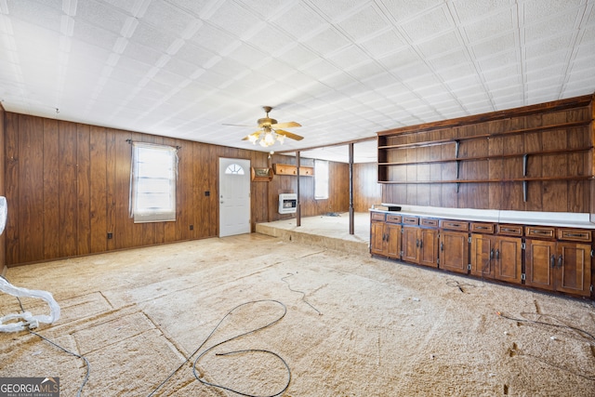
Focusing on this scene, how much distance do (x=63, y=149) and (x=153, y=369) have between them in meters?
4.67

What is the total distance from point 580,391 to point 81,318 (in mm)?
4140

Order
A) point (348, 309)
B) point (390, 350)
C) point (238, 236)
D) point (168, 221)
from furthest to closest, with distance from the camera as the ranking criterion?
point (238, 236) → point (168, 221) → point (348, 309) → point (390, 350)

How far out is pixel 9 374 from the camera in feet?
5.82

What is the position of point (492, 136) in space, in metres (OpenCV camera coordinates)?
(3.05, -0.98, 3.92)

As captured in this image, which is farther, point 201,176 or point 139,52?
point 201,176

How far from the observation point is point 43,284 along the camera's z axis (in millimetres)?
3418

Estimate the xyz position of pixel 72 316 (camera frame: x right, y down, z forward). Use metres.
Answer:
(-2.31, 1.22, 2.58)

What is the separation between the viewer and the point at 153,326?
7.89ft

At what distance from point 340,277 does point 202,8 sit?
11.4 ft

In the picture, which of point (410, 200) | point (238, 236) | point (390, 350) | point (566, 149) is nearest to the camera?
point (390, 350)

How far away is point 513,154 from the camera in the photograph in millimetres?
3697

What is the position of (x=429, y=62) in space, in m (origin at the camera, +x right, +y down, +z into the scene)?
(1.27, -1.31, 2.40)

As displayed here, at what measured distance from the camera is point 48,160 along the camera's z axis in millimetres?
4379

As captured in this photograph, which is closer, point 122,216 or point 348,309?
point 348,309

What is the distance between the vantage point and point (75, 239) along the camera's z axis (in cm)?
468

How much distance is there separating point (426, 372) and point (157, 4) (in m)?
3.15

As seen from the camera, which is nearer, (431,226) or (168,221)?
(431,226)

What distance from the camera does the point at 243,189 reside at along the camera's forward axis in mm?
7250

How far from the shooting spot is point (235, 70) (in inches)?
101

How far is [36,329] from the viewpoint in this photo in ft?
7.64

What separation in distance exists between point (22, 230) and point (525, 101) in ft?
26.1

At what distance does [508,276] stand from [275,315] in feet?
10.3
